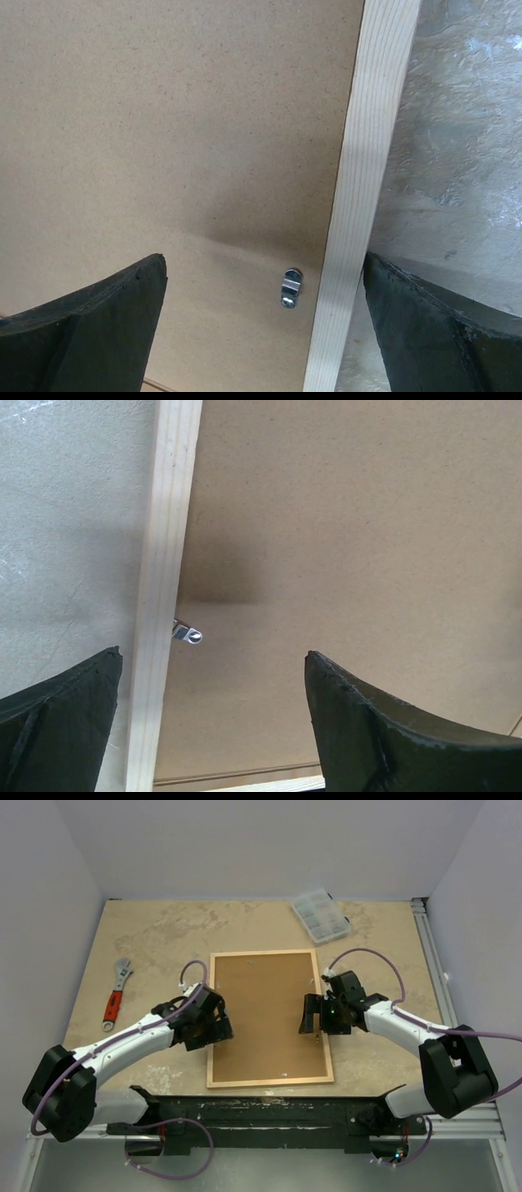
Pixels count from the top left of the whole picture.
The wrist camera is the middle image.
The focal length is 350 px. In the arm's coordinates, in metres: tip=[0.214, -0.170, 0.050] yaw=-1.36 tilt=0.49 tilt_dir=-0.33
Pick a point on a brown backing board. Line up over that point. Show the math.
Brown backing board: pixel (369, 546)
Where the gripper would land: (198, 621)
Offset right in the image ≈ 0.093 m
Offset up in the image ≈ 0.033 m
Image right, in the arm's axes = (cos(yaw), sin(yaw)) = (cos(-1.36), sin(-1.36)) = (0.209, -0.978)
Image up, in the arm's axes = (-sin(yaw), cos(yaw)) = (0.978, 0.209)
Move = offset right × image right + offset up × image up = 0.093 × (0.209, -0.978) + 0.033 × (0.978, 0.209) = (0.052, -0.084) m
New position = tip + move = (0.214, -0.170) + (0.052, -0.084) = (0.266, -0.254) m
Length of the move = √(0.052² + (-0.084)²) = 0.099 m
Lined up already (within 0.02 m)? 0.099 ≥ 0.02, so no
